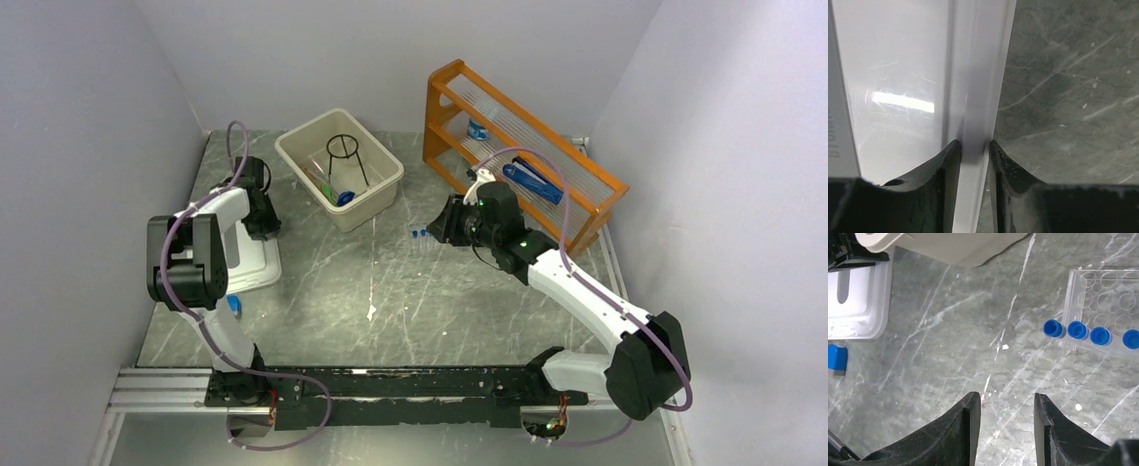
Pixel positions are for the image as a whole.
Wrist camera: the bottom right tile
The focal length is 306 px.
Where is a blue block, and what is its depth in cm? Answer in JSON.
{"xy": [828, 356], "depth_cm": 52.8}
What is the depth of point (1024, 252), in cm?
35.8
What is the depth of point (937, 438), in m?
0.088
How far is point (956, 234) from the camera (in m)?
0.300
